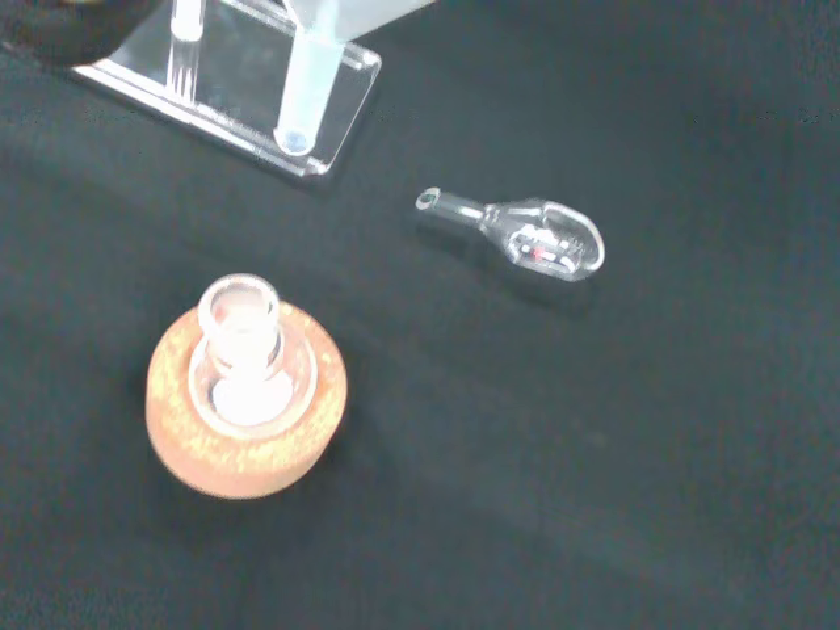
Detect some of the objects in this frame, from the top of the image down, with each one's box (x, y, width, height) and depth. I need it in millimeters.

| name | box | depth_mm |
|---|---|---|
| clear glass scoop | [416, 188, 189, 94] | 442 |
| glass flask | [188, 274, 130, 166] | 310 |
| round wooden stand | [146, 303, 200, 196] | 309 |

